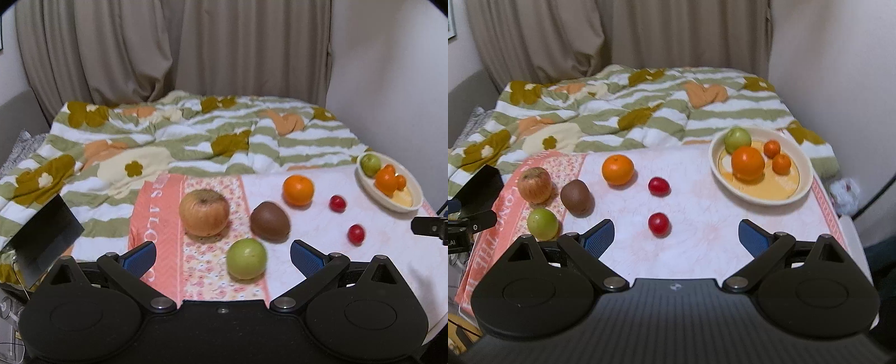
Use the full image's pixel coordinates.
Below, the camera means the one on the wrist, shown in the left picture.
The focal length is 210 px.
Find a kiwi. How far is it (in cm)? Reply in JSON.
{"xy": [269, 221], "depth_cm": 29.1}
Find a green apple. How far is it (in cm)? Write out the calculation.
Pixel: (245, 258)
Edges: (225, 259), (267, 259)
Apparent size = 267 - 225 = 42 px
Real size ~ 5.1 cm
Distance = focal length * real size / apparent size = 210 * 5.1 / 42 = 25.5 cm
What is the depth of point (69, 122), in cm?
78.7
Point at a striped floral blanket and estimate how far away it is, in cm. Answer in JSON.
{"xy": [173, 140], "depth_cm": 85.0}
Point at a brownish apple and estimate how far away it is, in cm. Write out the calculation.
Pixel: (204, 212)
Edges: (179, 213), (229, 213)
Apparent size = 229 - 179 = 50 px
Real size ~ 7.0 cm
Distance = focal length * real size / apparent size = 210 * 7.0 / 50 = 29.4 cm
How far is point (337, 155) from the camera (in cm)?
72.3
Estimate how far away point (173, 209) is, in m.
0.346
